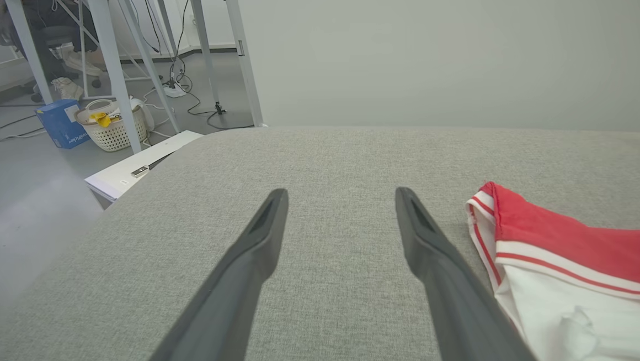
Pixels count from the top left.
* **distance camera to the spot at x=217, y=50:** 101.3 inches
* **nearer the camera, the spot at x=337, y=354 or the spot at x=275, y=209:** the spot at x=275, y=209
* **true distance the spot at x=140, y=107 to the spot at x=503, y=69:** 53.1 inches
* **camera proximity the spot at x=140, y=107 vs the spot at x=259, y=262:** the spot at x=259, y=262
